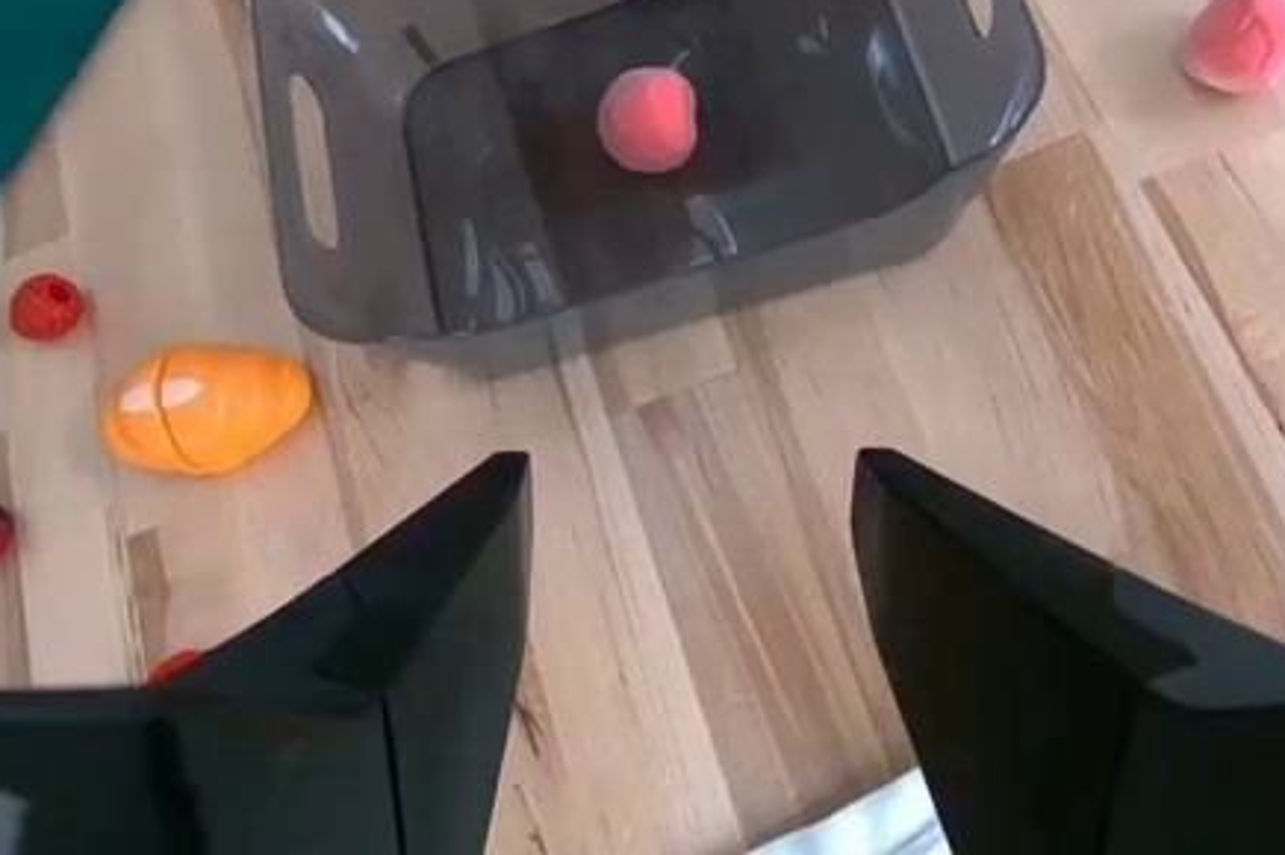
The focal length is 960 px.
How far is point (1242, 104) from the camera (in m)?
0.29
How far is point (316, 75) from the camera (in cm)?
29.8
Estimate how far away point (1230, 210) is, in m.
0.28
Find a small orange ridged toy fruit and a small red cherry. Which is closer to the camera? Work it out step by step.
Small orange ridged toy fruit: at (213, 399), depth ≈ 30.6 cm
Small red cherry: at (48, 299), depth ≈ 34.7 cm
Depths: 30.6 < 34.7
Closer: small orange ridged toy fruit
